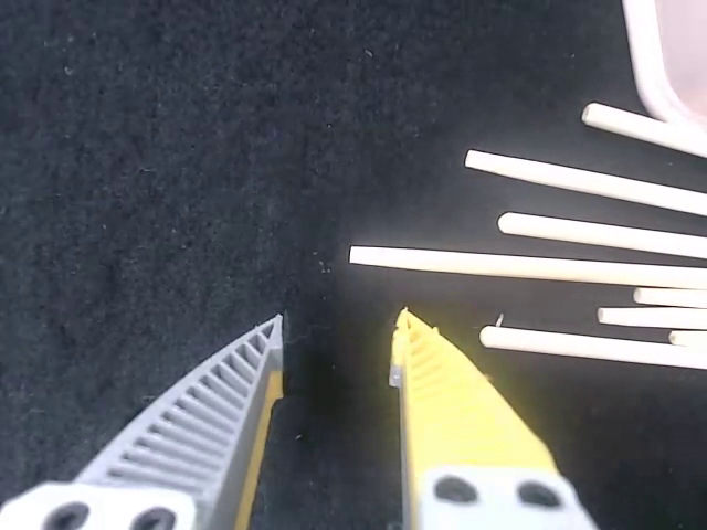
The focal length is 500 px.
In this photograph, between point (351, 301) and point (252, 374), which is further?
point (351, 301)

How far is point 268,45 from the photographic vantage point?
140mm

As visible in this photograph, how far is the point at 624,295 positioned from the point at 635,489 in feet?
0.169

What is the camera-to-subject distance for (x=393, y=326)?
0.136 metres

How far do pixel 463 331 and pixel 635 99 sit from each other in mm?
81

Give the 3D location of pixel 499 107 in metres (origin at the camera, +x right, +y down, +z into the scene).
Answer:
(0.044, -0.042, 0.141)

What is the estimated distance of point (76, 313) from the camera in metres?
0.133

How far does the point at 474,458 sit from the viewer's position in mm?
81

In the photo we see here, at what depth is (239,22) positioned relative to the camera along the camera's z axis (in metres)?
0.140

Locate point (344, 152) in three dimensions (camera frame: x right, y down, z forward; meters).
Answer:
(0.001, -0.029, 0.139)

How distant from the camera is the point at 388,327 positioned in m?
0.136

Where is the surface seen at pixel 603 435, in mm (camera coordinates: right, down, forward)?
(70, 47, 135)

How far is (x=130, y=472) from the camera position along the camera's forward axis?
0.083 metres

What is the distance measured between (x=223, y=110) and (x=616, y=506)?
0.490 ft

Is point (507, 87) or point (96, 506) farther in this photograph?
point (507, 87)

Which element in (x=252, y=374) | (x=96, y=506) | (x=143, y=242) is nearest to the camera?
(x=96, y=506)

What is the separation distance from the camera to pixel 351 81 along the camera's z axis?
0.460 ft

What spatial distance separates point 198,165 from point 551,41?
10.5 cm

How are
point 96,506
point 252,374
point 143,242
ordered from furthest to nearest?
point 143,242 → point 252,374 → point 96,506

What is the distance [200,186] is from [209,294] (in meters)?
0.029

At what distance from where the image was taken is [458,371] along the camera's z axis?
0.105 meters

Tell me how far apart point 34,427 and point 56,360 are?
0.71 inches

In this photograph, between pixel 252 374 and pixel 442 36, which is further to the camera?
pixel 442 36
